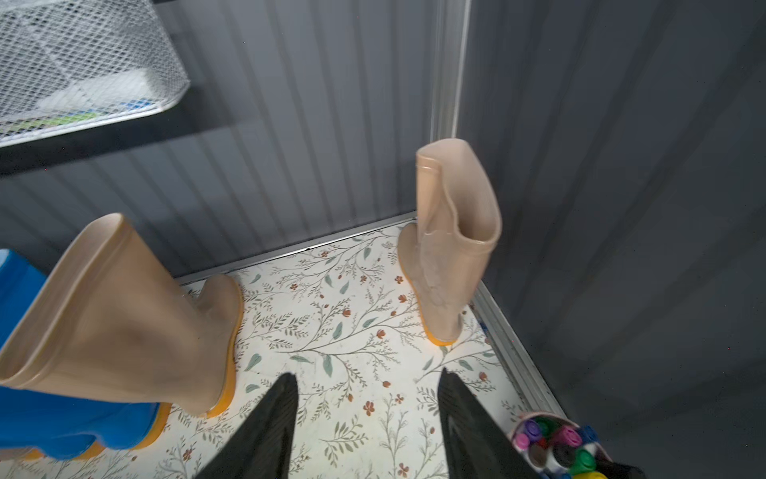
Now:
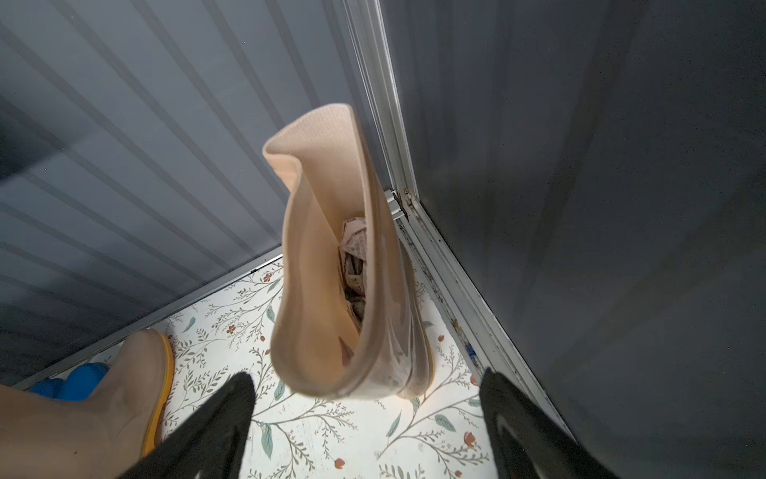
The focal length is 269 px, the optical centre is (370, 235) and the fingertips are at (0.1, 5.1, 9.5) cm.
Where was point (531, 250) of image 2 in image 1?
[535, 264]
